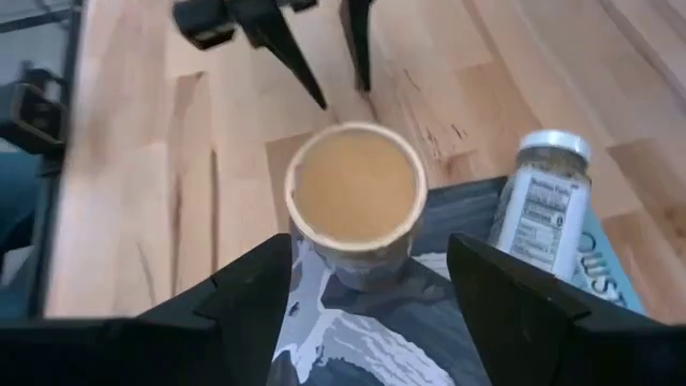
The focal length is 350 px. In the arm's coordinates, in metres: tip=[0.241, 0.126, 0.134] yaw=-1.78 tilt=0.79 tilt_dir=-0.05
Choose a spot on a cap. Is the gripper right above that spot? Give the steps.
Cap: pixel (547, 138)
Going straight down, the gripper lands at: (386, 301)
Gap right in the picture ≈ 0.109 m
Gap up in the picture ≈ 0.097 m
Picture right, in the arm's axes = (cos(yaw), sin(yaw)) = (cos(-1.78), sin(-1.78)) = (-0.208, -0.978)
Picture up, in the arm's axes = (-sin(yaw), cos(yaw)) = (0.978, -0.208)
Move = gap right × picture right + gap up × picture up = 0.109 × (-0.208, -0.978) + 0.097 × (0.978, -0.208) = (0.072, -0.127) m
Target = tip + move = (0.241, 0.126) + (0.072, -0.127) = (0.313, -0.001) m
Distance to move = √(0.072² + (-0.127)²) = 0.146 m
Lined up (within 0.02 m)? 0.146 ≥ 0.02, so no
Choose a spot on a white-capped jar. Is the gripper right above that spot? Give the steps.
White-capped jar: pixel (537, 229)
Going straight down, the gripper lands at: (386, 301)
Gap right in the picture ≈ 0.090 m
Gap up in the picture ≈ 0.035 m
Picture right, in the arm's axes = (cos(yaw), sin(yaw)) = (cos(-1.78), sin(-1.78)) = (-0.208, -0.978)
Picture up, in the arm's axes = (-sin(yaw), cos(yaw)) = (0.978, -0.208)
Move = gap right × picture right + gap up × picture up = 0.090 × (-0.208, -0.978) + 0.035 × (0.978, -0.208) = (0.016, -0.095) m
Target = tip + move = (0.241, 0.126) + (0.016, -0.095) = (0.257, 0.031) m
Distance to move = √(0.016² + (-0.095)²) = 0.096 m
Lined up (within 0.02 m)? 0.096 ≥ 0.02, so no
